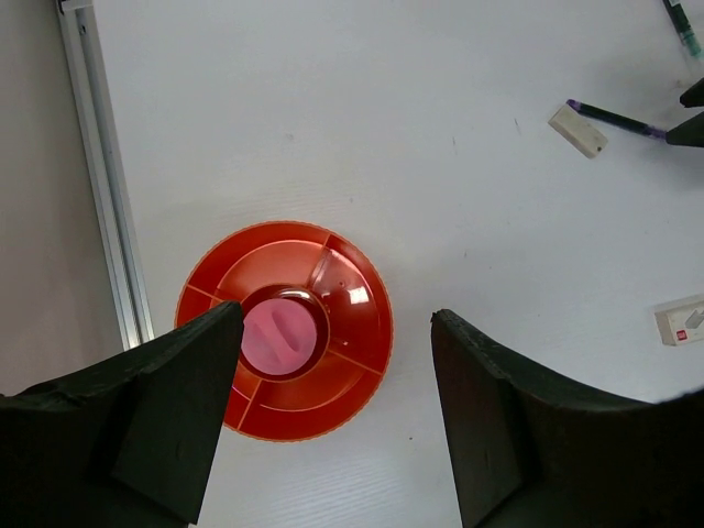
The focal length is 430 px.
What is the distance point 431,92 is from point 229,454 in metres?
0.378

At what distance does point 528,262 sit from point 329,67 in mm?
261

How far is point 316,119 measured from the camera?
1.319ft

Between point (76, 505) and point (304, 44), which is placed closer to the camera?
point (76, 505)

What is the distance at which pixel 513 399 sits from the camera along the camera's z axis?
7.5 cm

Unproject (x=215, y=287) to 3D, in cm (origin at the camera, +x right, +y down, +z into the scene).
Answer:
(-10.8, 1.6, 34.0)

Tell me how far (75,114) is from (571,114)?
48.6 centimetres

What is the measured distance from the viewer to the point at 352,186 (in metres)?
0.398

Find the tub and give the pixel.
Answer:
(352,319)

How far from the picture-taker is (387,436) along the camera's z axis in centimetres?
38.1

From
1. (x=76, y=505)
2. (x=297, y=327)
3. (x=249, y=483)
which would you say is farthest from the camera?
(x=249, y=483)

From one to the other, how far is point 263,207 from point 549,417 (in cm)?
35.8

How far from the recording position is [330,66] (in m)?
0.407

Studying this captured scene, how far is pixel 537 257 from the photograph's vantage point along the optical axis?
39.9cm

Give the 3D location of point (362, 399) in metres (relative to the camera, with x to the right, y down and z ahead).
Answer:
(0.007, 0.090, 0.294)

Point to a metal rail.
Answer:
(105, 187)

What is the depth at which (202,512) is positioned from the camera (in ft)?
1.212

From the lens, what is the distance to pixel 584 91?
16.30 inches
